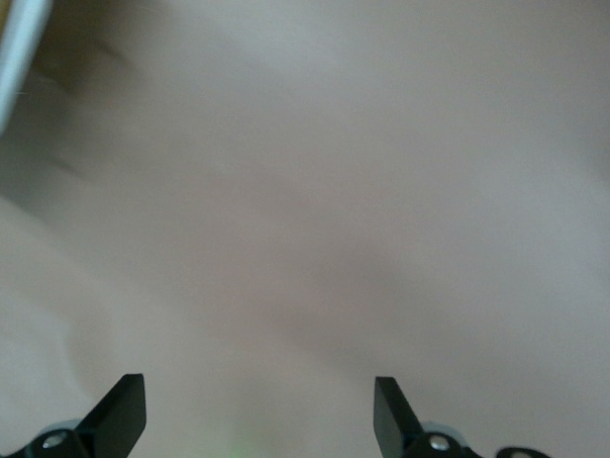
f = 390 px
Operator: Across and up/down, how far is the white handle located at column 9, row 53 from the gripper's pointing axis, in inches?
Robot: Go 9.6 inches left and 8.3 inches up.
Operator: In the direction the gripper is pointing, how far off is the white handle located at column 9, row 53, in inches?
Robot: 8.7 inches in the pointing direction.
